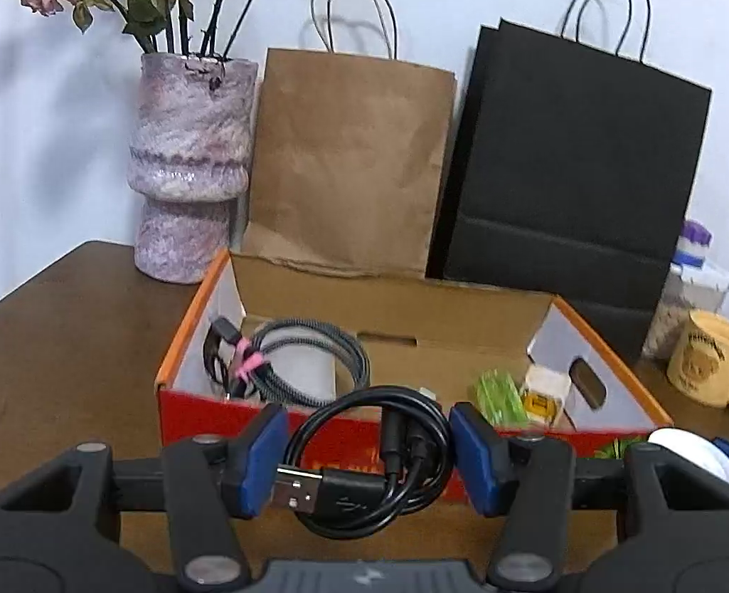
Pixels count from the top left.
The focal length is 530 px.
How long would a straight line from the surface at 343,146 to the bench at 4,379 be in centimeters?
Answer: approximately 38.7 centimeters
camera to the bench at 4,379 distance pls
Use centimeters.
Answer: approximately 33.4 centimeters
Kindly provide the distance between the surface at 433,19 and the surface at 153,11. Use centimeters.
Answer: approximately 30.1 centimeters
I'd like to know how much farther the surface at 433,19 is than the surface at 153,11 from where the camera is. Use centimeters.
Answer: approximately 9.9 centimeters
For this photo, is the surface at 87,347 or the surface at 592,37 closer to the camera?
Answer: the surface at 87,347
What's the camera depth reading for the surface at 343,146 in centimeters?
Answer: approximately 53.2 centimeters
Measure the straight-line distance from the surface at 584,548 to the surface at 87,347. Use centimeters.
Answer: approximately 40.5 centimeters
What distance separates the surface at 9,435 from the camera in centimeters?
Answer: approximately 28.5 centimeters
